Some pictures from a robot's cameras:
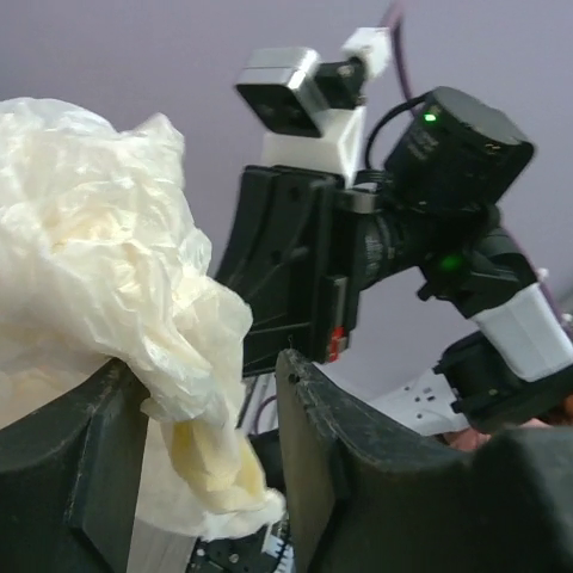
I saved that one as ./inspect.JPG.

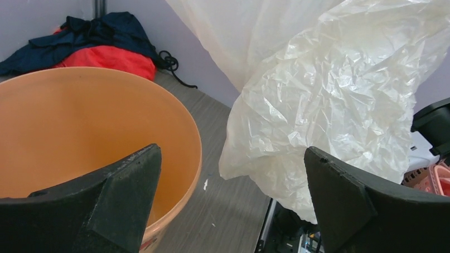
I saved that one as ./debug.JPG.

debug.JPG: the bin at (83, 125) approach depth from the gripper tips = 15 centimeters
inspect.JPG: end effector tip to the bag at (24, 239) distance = 6 centimeters
